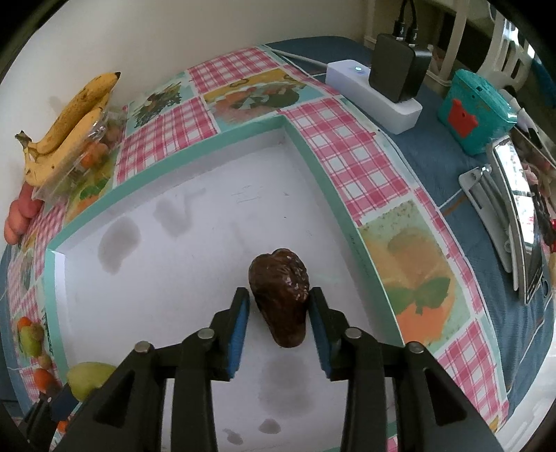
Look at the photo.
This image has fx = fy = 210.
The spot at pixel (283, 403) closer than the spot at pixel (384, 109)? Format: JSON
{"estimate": true}
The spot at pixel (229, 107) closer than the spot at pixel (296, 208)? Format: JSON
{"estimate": false}
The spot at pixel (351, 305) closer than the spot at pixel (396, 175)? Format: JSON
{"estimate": true}
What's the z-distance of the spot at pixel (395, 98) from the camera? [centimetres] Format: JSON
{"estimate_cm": 14.9}
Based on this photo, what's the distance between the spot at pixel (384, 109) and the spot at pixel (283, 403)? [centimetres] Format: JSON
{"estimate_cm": 26.5}
